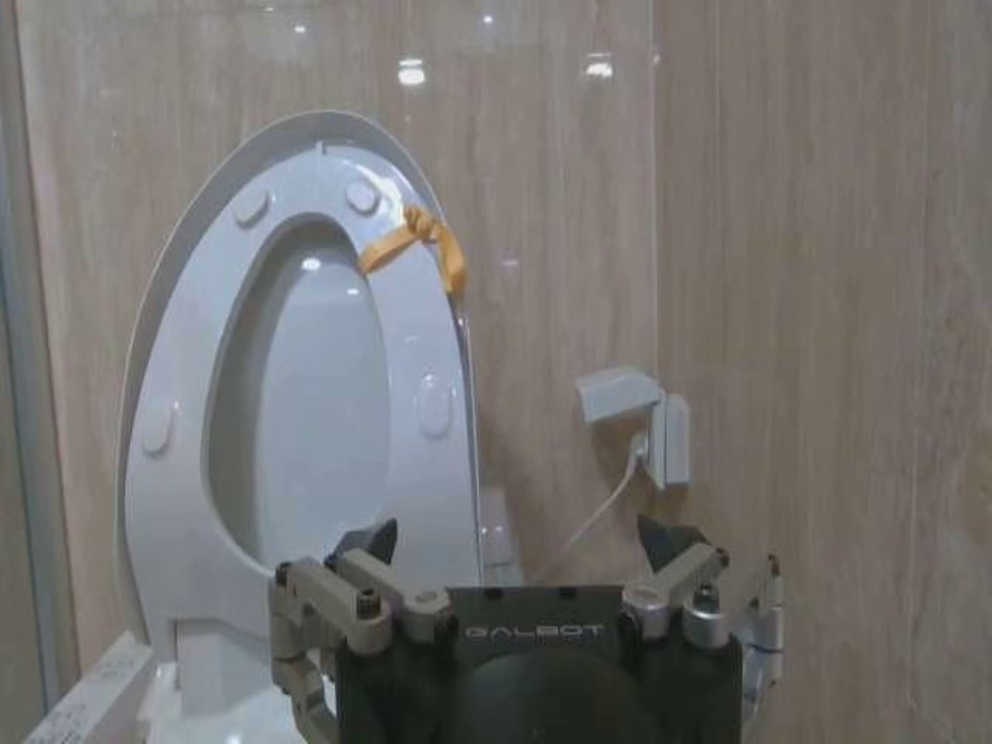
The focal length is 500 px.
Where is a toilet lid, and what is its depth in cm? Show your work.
Pixel: (298, 411)
Edges: (126, 390), (468, 372)
Size in the image = sqrt((468 - 126)^2 + (390 - 372)^2) = 342 px
True size: about 35.5 cm
Distance = focal length * true size / size in the image = 500 * 35.5 / 342 = 51.9 cm
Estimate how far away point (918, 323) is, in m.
0.296
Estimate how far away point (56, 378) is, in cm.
82.6
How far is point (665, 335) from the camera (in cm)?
76.0
